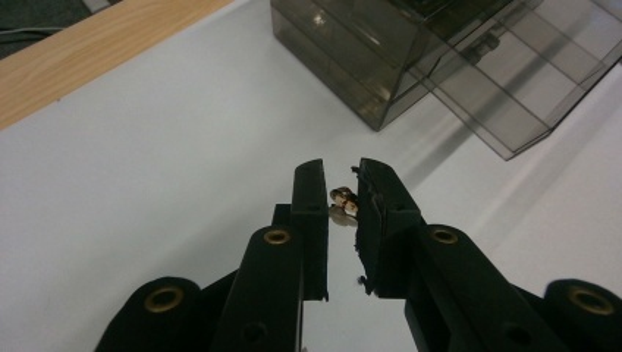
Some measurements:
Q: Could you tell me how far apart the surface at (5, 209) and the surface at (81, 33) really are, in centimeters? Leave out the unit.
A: 18.8
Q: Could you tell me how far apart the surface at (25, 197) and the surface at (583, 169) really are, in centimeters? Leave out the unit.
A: 41.9
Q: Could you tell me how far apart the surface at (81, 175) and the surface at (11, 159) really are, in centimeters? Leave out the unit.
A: 5.7
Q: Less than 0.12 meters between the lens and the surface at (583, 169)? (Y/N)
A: N
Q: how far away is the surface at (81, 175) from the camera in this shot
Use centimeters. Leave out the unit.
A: 23.5
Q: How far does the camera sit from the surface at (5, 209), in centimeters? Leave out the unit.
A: 22.3
